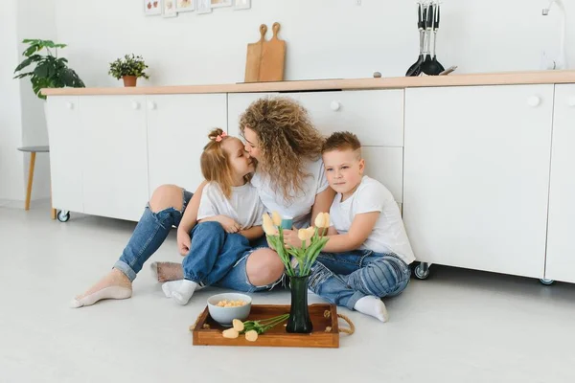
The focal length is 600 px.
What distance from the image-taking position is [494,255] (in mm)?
2117

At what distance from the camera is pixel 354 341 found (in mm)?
1700

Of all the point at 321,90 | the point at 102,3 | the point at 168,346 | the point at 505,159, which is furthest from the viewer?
the point at 102,3

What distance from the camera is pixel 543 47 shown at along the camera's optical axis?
96.0 inches

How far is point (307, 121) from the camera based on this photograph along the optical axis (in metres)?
2.27

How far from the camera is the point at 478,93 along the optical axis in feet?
6.78

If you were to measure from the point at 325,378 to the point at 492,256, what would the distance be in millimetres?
939

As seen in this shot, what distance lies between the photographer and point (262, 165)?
7.11ft

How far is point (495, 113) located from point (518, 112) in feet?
0.25

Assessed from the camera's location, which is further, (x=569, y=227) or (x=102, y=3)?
(x=102, y=3)

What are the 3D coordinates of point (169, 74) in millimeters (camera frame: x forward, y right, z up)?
(3562, -705, 699)

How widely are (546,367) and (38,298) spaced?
5.39ft

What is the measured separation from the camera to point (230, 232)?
2131 millimetres

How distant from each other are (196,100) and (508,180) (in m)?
1.42

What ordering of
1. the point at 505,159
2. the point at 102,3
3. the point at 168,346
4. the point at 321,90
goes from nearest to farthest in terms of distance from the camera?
the point at 168,346 → the point at 505,159 → the point at 321,90 → the point at 102,3

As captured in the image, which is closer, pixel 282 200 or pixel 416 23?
pixel 282 200

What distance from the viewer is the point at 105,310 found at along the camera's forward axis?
1.98 m

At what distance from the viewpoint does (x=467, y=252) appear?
7.11 feet

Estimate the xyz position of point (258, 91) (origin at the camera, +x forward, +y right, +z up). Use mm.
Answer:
(2539, -124, 425)

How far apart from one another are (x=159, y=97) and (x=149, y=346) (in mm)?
1501

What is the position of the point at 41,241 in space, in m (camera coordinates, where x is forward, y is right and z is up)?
(2.98, -1.22, -0.25)

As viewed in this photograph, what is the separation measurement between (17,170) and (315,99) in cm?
251

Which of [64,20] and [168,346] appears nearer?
[168,346]
